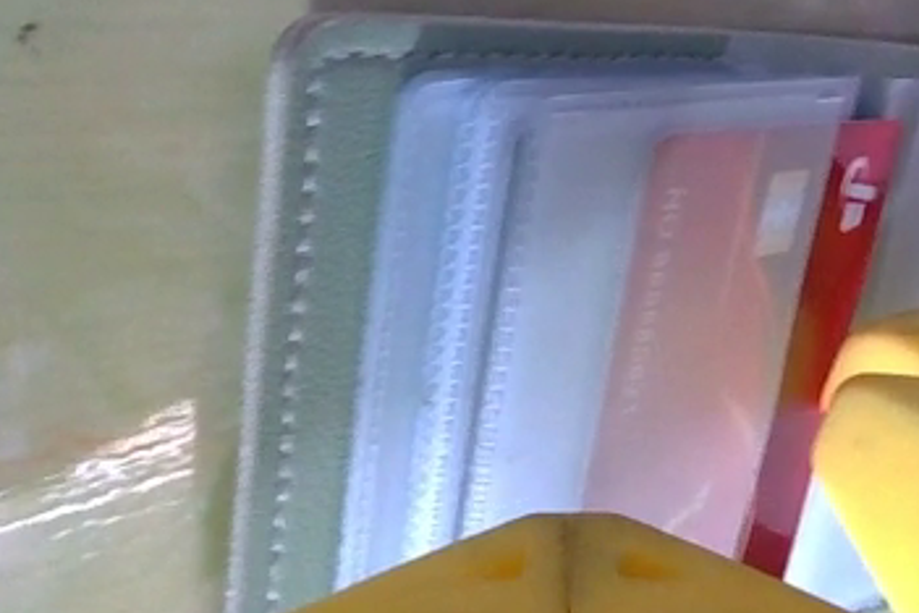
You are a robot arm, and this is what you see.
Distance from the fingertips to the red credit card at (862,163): 66 millimetres.
